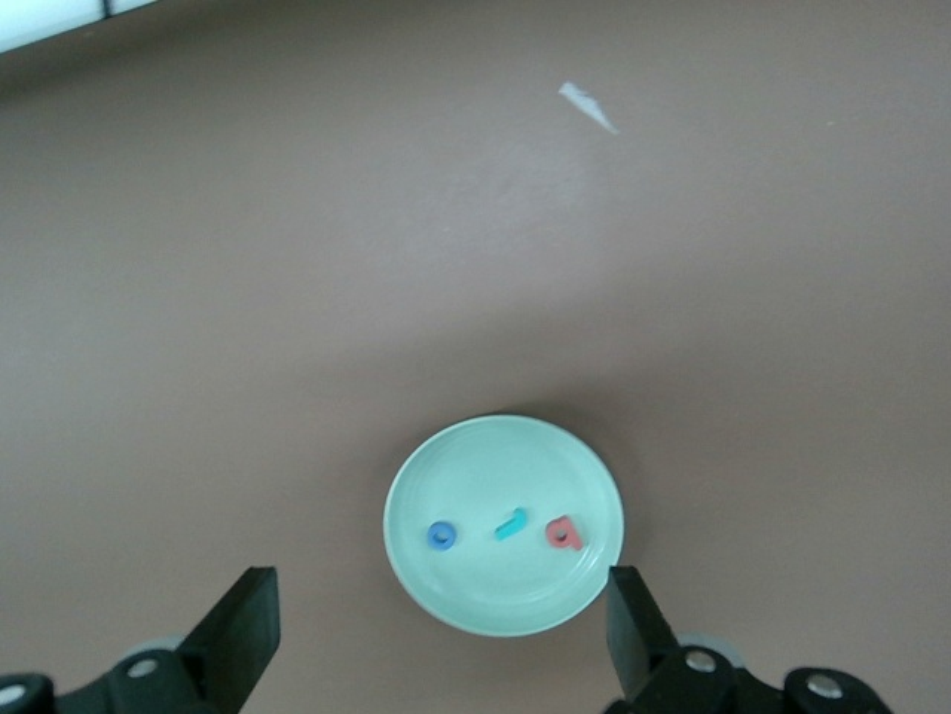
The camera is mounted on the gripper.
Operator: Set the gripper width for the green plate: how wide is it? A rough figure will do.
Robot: roughly 198 mm
